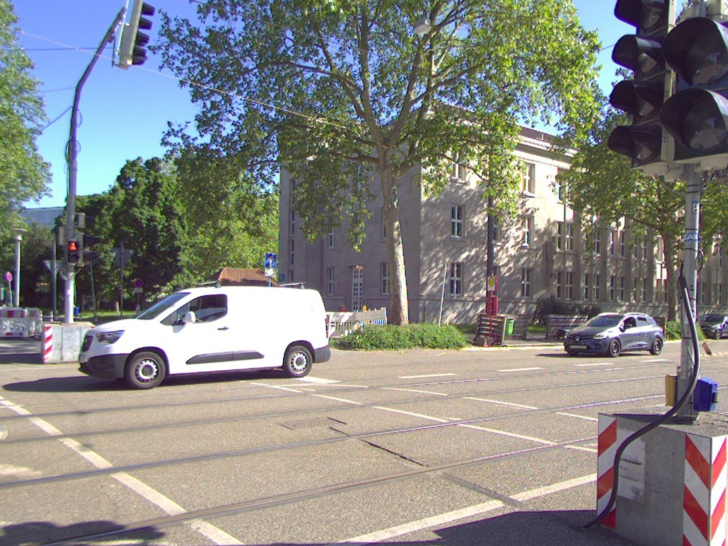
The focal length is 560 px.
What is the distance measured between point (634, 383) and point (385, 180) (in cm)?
1205

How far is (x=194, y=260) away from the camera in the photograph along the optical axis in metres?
74.0

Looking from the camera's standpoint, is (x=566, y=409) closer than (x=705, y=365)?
Yes

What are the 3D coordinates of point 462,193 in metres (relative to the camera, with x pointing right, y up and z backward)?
(6.25, 4.79, -35.23)

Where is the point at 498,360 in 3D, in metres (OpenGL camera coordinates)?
(3.67, -2.29, -14.99)

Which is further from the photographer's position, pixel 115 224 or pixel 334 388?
pixel 115 224

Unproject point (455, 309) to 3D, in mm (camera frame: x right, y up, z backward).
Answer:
(5763, -2243, -34591)

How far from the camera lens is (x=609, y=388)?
9.95 m

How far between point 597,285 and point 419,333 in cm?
2836

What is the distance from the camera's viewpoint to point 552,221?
131ft

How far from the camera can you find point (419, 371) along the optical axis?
11868 mm

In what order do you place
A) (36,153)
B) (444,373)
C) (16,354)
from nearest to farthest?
(444,373)
(16,354)
(36,153)

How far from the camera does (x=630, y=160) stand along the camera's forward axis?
3.66 metres

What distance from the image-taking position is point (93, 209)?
53979 mm

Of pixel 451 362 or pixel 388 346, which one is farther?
pixel 388 346

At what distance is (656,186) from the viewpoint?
11.6 feet

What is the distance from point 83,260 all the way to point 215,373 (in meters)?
5.63

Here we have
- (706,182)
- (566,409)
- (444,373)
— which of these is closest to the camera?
(706,182)

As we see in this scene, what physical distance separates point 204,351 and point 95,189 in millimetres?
51312

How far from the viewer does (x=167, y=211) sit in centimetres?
5077

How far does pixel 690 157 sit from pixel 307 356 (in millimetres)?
9055

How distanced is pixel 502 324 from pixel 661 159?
1918 centimetres

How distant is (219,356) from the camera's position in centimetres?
1032
